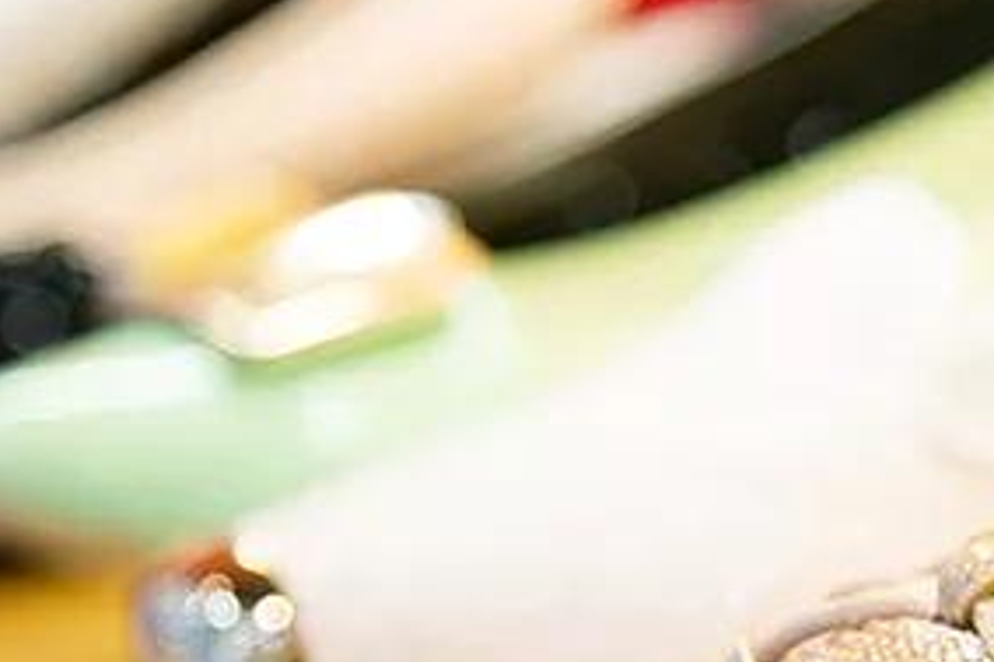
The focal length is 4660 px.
the metal buckle on shoe at x=341, y=278 distance from viewpoint:
65.2 cm
